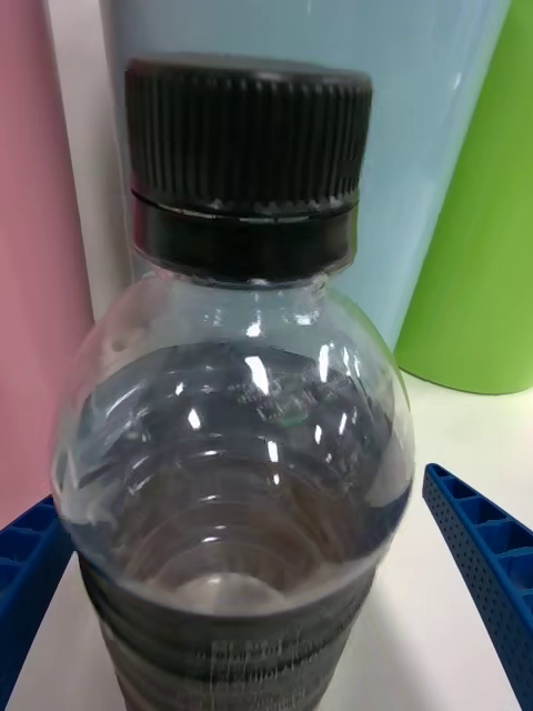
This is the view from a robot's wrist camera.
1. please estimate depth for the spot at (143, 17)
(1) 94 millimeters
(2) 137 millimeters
(2) 137 millimeters
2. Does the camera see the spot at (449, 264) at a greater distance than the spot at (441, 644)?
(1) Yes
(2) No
(1) Yes
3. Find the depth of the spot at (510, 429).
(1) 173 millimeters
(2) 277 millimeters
(2) 277 millimeters
